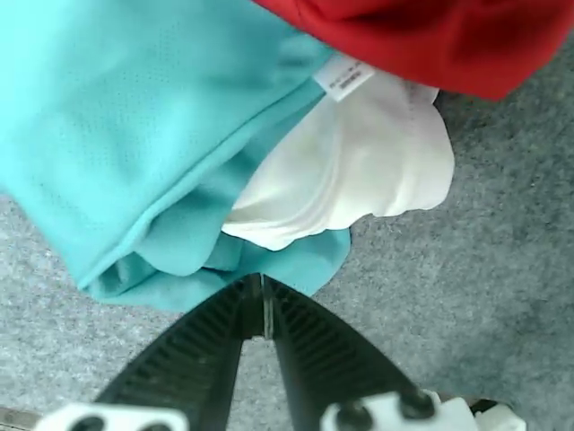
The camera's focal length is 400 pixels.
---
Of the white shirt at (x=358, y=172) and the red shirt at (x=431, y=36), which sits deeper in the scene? The white shirt.
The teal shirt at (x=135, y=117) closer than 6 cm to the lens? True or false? False.
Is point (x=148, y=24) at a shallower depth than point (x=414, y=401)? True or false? False.
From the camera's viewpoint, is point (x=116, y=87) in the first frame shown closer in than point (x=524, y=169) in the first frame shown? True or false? True.
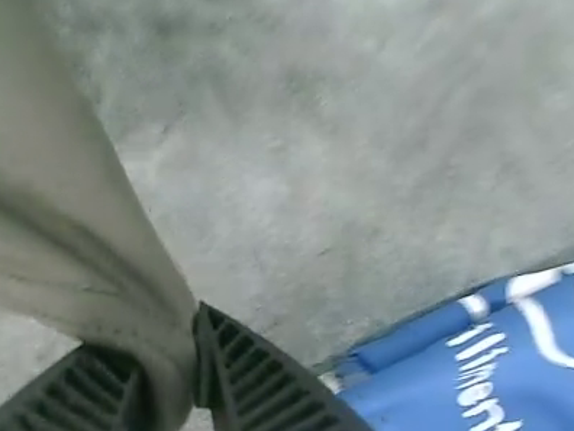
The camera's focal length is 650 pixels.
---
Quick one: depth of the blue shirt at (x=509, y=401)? 29.8 cm.
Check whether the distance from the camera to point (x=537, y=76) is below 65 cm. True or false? True.
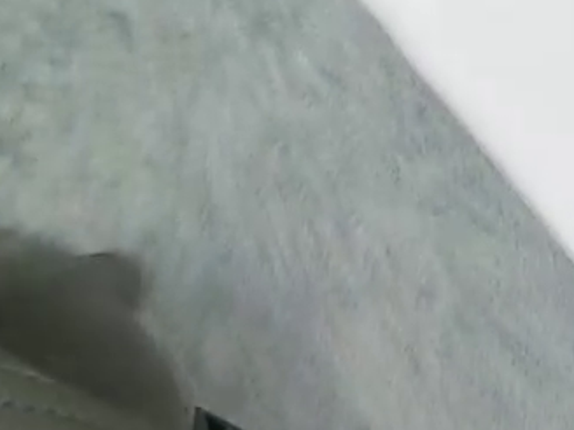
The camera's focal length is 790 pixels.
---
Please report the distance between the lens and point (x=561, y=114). 35.7 cm.
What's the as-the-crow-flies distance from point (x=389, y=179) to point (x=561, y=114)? 8.4 cm.
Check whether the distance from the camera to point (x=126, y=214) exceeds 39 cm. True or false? False.
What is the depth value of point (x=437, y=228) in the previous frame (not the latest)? 28.7 cm.
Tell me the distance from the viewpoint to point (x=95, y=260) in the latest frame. 24.1 cm.
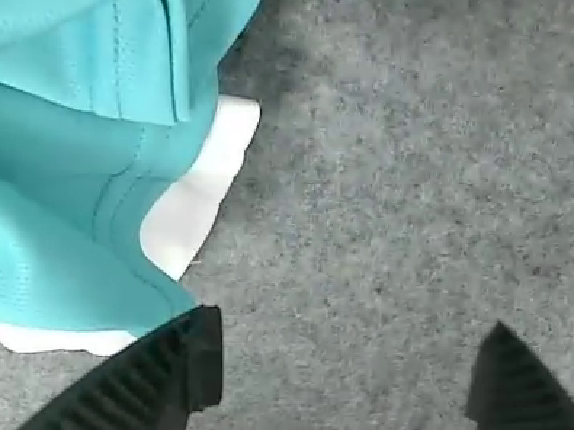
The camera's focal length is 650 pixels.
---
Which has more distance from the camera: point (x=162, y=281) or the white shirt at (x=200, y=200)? The white shirt at (x=200, y=200).
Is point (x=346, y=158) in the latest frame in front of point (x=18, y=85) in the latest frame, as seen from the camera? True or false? False.
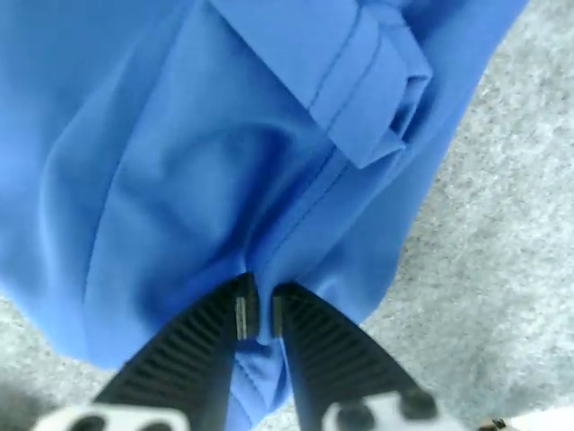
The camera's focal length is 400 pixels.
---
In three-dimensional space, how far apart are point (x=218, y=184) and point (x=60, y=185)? 5.0 cm.
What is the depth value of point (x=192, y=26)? 11.1 cm.
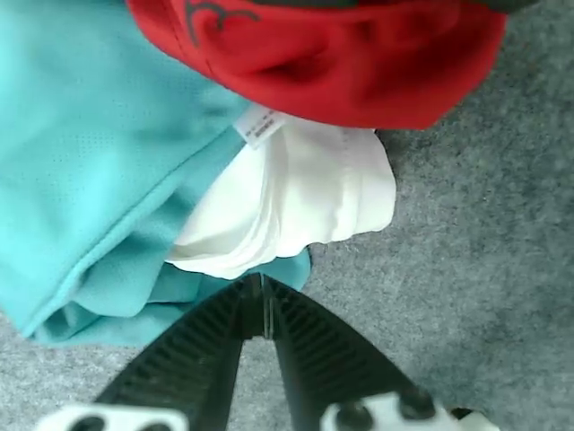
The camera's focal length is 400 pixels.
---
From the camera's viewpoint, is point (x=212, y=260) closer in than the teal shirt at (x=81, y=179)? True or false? False.
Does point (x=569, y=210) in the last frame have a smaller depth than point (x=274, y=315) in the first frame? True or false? False.
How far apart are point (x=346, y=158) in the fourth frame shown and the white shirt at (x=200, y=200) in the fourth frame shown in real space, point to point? 5.2 cm.
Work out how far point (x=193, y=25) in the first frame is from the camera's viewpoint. 11.7 cm.
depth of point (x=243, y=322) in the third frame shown 27.5 cm.
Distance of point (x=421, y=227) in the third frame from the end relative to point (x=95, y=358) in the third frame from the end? 13.3 cm.
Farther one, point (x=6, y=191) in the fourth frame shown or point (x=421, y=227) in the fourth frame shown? Point (x=421, y=227) in the fourth frame shown.
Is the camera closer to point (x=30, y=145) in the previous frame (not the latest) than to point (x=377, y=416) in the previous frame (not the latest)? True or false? False.
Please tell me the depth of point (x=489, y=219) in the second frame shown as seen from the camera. 29.3 cm.
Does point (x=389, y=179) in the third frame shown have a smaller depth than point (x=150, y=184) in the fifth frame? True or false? False.
